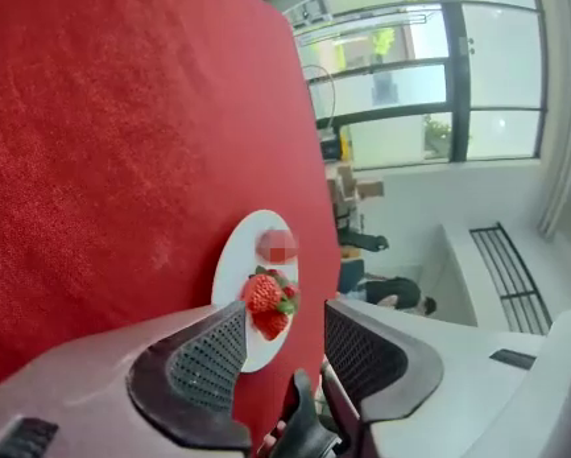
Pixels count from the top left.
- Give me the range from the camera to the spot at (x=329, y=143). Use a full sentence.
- Seen from the camera, the spot at (x=329, y=143) lies at a depth of 2827mm.
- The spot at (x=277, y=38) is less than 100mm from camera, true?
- No
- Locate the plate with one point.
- (x=251, y=265)
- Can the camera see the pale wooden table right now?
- No
